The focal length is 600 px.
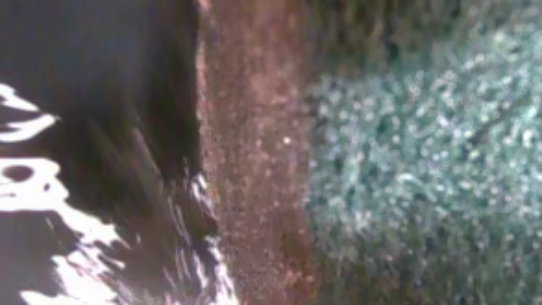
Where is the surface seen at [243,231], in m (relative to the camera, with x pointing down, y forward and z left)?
(0.010, 0.076, 0.003)

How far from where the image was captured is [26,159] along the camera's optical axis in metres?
0.074

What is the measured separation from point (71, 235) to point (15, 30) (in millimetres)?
26

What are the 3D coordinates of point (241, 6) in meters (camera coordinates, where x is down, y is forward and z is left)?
(-0.015, 0.064, 0.003)

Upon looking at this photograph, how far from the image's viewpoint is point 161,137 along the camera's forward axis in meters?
0.073

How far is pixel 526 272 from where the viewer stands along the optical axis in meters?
0.062

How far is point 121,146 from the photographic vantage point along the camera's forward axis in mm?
74

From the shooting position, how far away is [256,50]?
0.214 ft

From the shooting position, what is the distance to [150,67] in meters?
0.069

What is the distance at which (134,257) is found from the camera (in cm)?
8.2

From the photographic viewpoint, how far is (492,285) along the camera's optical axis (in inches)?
2.45

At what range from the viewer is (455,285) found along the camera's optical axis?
63 millimetres

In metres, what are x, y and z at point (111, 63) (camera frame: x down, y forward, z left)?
(-0.009, 0.068, 0.016)

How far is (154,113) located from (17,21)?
1.5 centimetres
